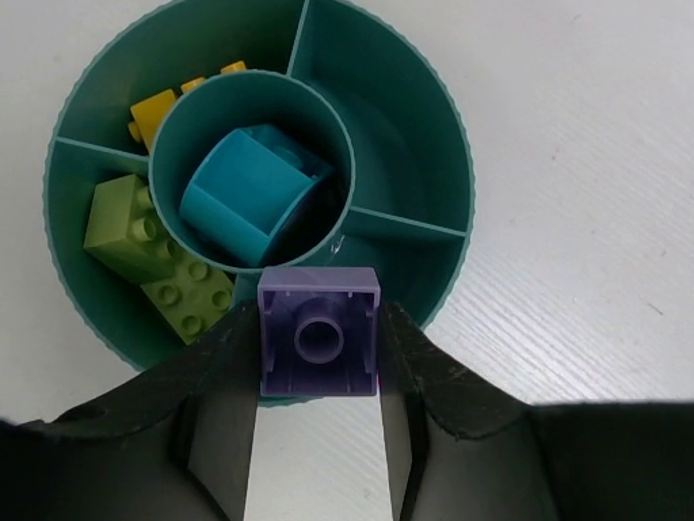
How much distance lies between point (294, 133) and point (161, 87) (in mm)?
66

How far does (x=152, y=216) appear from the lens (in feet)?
0.696

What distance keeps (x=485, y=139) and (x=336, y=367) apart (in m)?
0.185

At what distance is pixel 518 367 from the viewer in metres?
0.276

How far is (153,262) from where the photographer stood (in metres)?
0.209

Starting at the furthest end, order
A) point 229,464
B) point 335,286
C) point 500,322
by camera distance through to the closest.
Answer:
point 500,322 > point 335,286 > point 229,464

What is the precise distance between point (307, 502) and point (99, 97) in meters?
0.207

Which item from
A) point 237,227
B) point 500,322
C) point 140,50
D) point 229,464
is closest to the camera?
point 229,464

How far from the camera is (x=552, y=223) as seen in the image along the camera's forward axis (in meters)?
0.283

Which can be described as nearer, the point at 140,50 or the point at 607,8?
the point at 140,50

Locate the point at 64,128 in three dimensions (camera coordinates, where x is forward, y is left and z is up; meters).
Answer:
(0.179, 0.097, 0.046)

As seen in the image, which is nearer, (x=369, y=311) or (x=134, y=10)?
(x=369, y=311)

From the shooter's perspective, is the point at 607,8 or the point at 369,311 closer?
the point at 369,311

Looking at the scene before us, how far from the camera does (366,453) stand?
268mm

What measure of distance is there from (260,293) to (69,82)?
0.696 ft

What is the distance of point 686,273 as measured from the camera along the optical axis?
285 millimetres

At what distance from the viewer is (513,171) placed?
28.4 centimetres

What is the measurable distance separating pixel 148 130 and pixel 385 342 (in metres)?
0.149

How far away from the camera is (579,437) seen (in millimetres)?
33

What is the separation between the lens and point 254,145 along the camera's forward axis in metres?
0.171

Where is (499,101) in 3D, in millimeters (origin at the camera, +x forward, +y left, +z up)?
(287, -83, 86)

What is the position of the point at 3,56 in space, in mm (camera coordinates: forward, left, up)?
(275, 183, 108)

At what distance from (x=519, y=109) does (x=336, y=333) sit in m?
0.200
